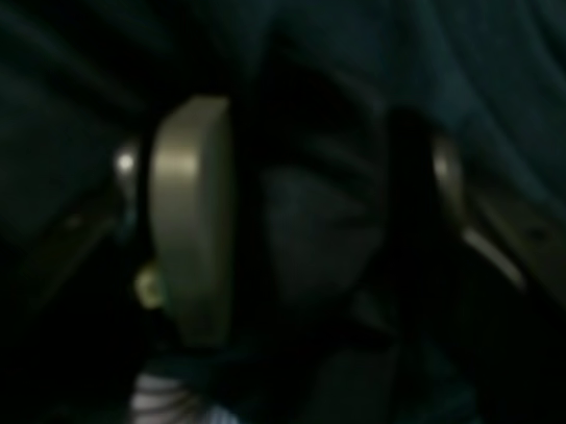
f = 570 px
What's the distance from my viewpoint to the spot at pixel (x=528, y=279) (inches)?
I'd say 2.8 inches.
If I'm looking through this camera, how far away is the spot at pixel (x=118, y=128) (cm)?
About 11.0 centimeters.
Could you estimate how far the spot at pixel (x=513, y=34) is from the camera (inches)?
Somewhere near 4.0 inches.
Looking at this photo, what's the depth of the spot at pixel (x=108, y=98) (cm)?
Approximately 11.0 centimeters.
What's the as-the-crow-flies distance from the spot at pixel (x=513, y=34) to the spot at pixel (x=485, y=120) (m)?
0.016 meters
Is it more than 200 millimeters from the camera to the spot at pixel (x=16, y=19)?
No.
